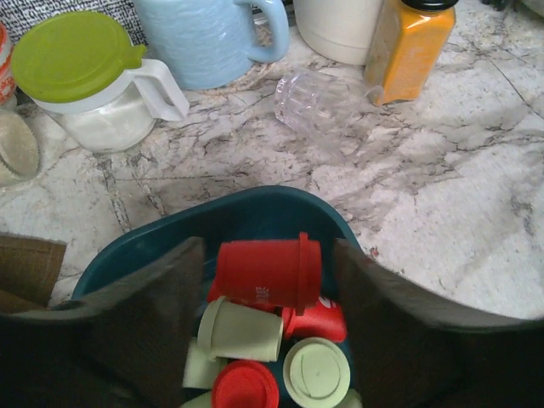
Operator: What is the distance that the fingertips are from the brown cloth located at (31,261)? Use a full sentence.
Robot: From the end effector fingertips to the brown cloth located at (31,261) it is 20.8 cm.
